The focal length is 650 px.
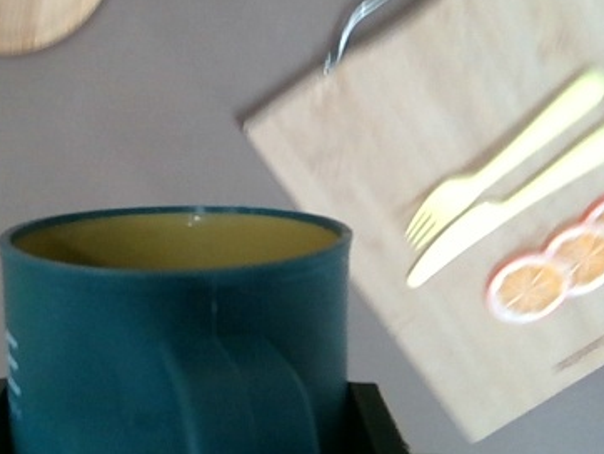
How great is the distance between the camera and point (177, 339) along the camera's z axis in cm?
10.6

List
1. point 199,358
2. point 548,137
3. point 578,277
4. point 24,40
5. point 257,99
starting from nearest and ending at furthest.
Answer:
1. point 199,358
2. point 24,40
3. point 257,99
4. point 548,137
5. point 578,277

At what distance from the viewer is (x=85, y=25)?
0.362m

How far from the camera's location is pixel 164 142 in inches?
15.87

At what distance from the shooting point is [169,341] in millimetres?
106

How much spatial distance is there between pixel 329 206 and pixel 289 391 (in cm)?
32.1

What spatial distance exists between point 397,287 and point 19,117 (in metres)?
0.279

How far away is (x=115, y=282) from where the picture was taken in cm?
10.4

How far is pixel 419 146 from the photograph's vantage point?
427mm

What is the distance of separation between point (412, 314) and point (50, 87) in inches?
11.57

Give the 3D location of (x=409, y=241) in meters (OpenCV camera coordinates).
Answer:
(0.072, 0.009, 0.455)

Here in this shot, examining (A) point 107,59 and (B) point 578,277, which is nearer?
(A) point 107,59

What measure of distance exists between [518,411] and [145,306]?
1.639ft

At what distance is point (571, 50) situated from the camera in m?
0.423

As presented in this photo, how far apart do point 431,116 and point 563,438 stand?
33.3 centimetres

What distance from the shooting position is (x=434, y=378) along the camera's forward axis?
0.514 meters

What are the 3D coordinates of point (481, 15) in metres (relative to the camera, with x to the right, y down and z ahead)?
(0.108, -0.129, 0.400)

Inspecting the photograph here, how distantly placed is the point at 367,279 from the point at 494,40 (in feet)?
0.579

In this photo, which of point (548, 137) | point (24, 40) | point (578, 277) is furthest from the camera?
point (578, 277)

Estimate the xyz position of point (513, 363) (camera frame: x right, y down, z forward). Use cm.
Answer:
(15.8, 10.2, 52.2)

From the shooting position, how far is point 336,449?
0.134 meters

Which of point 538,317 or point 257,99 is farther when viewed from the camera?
point 538,317

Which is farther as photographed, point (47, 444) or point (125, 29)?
point (125, 29)
